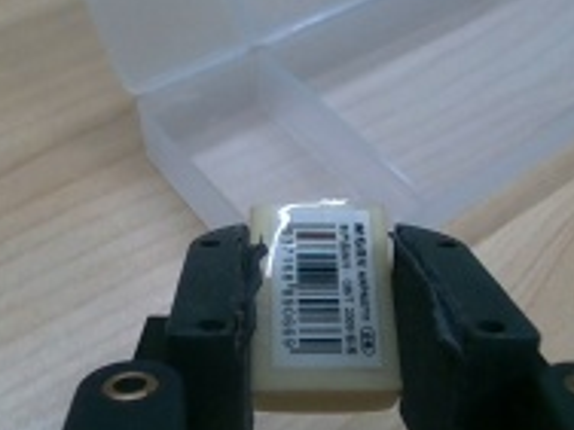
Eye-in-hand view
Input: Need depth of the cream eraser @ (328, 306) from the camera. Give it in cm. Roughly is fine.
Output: 10 cm
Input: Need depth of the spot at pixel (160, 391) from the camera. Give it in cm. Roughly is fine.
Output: 7 cm
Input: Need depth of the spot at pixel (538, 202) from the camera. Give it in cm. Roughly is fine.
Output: 19 cm
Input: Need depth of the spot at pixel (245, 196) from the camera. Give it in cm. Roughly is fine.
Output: 19 cm
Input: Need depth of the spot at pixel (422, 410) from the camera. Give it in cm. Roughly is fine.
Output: 8 cm
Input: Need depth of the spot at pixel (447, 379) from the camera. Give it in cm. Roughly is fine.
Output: 8 cm
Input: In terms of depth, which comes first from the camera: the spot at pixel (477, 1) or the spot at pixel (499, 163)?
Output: the spot at pixel (499, 163)
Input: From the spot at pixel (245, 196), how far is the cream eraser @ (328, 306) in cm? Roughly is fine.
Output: 9 cm
